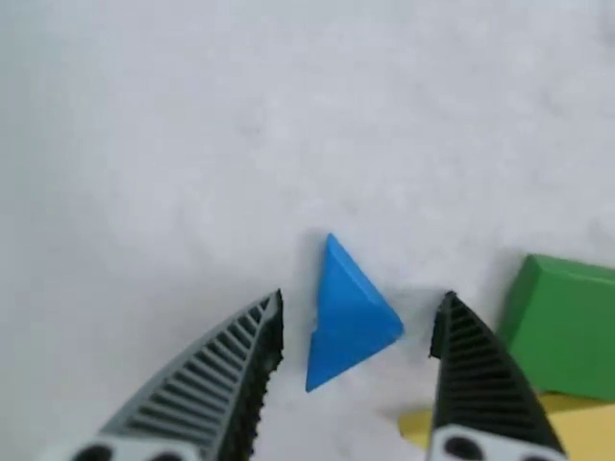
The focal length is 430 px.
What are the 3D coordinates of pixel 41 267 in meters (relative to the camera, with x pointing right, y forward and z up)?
(-0.077, 0.126, -0.010)

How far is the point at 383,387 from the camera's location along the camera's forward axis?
5.18 inches

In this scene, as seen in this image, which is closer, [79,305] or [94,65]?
[94,65]

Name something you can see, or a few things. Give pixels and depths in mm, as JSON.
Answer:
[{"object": "green square", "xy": [562, 327], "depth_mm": 109}, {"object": "small blue triangle", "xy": [351, 318], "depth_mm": 115}, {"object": "yellow triangle", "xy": [577, 426], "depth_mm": 116}]

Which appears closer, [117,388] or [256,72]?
[256,72]

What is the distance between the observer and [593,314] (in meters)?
0.107

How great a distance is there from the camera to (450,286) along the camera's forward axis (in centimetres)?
11.9

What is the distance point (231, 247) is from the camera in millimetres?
120

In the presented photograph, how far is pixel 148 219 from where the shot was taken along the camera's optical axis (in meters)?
0.119

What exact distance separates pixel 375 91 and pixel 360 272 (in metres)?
0.046

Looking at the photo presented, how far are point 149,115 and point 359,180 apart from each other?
5.5 centimetres

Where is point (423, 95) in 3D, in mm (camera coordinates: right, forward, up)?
(28, 103, 32)

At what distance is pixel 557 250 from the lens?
0.113 m

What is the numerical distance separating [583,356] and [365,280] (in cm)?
5.8

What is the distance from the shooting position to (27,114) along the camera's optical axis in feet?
0.365

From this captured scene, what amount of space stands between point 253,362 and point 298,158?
0.051 metres

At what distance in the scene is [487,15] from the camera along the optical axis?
0.097m
